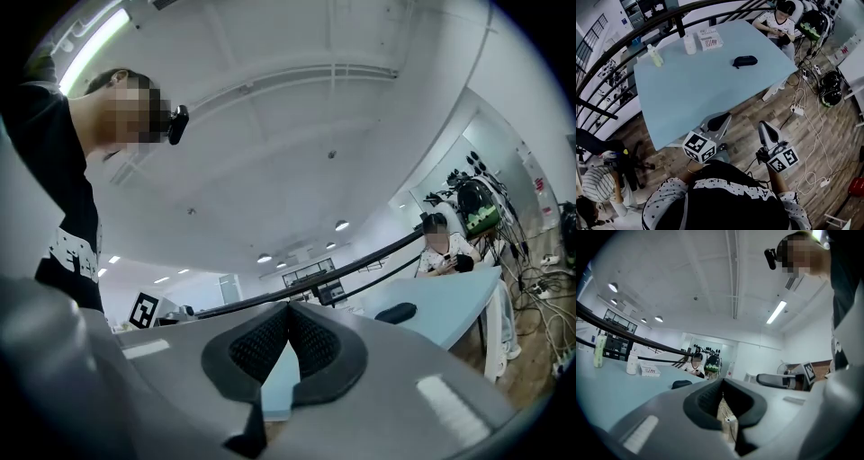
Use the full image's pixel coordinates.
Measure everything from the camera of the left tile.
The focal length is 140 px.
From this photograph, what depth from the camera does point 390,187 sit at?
316.7 centimetres

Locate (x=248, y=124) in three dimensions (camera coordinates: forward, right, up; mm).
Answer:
(1987, -707, 1933)

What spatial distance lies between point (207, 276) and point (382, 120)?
326.63 inches

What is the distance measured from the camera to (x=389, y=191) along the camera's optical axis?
3276 mm

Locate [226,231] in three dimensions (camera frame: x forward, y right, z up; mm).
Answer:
(4396, -2090, 55)

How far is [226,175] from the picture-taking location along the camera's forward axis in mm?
2782

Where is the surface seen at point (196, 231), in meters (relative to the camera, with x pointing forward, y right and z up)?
(3.670, -2.757, 0.049)

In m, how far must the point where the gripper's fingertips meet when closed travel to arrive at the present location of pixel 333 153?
2.92

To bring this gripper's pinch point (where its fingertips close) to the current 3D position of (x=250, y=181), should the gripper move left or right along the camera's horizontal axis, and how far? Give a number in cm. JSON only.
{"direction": "left", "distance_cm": 91.0}

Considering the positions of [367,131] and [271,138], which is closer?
[271,138]

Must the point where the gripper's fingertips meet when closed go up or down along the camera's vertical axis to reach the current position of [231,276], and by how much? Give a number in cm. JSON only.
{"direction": "down", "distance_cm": 198.7}

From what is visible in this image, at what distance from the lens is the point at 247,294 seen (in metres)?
5.87

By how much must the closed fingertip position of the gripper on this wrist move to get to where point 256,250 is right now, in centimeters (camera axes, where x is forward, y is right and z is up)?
(588.3, -141.9, -76.7)

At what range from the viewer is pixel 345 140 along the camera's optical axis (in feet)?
9.47

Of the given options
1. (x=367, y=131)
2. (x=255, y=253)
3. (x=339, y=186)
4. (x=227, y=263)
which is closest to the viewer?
(x=367, y=131)

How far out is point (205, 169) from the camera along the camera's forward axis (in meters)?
2.43

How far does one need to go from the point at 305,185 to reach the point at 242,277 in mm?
5051

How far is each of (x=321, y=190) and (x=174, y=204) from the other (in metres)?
4.31

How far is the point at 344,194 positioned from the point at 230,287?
6208mm

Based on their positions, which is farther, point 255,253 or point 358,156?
point 255,253

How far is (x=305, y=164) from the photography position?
3.27 meters

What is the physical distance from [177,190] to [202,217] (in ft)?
3.63

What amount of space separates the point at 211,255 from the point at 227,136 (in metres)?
3.99

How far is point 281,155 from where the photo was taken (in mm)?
2837

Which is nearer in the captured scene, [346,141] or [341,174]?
[346,141]

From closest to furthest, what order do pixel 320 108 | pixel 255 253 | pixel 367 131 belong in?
pixel 320 108
pixel 367 131
pixel 255 253

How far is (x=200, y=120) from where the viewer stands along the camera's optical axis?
1487mm
